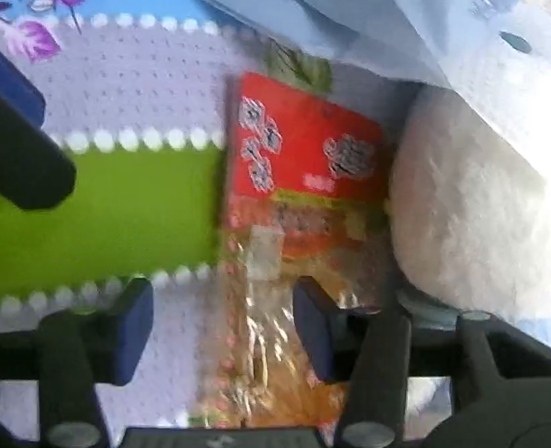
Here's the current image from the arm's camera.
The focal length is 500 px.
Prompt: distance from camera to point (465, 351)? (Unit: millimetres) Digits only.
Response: 86

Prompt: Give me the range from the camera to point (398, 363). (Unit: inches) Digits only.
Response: 3

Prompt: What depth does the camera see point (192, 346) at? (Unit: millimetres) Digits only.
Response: 181

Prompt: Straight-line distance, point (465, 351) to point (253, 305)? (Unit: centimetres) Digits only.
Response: 12

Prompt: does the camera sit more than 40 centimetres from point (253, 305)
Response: No.

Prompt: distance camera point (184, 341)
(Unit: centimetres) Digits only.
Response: 18

